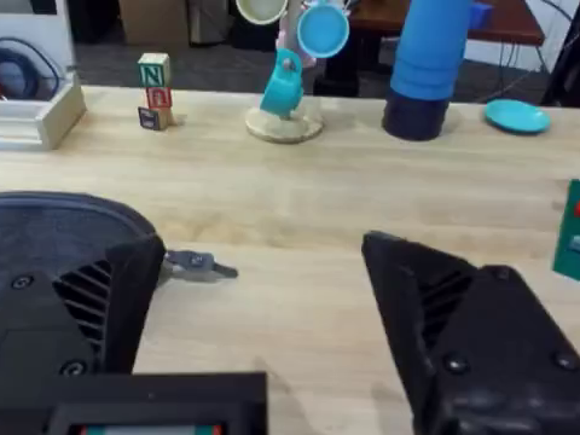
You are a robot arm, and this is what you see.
The distance from the camera to point column 318, row 270 is 38.6 cm.
The distance from the camera to point column 267, row 270 is 38.2 cm.
The distance from the camera to point column 532, row 64 is 293.8 cm.
The distance from the camera to point column 93, row 38 is 298.6 cm.
The distance from the camera to point column 290, row 82 is 48.4 cm.
The distance from the camera to point column 315, row 28 is 48.1 cm.
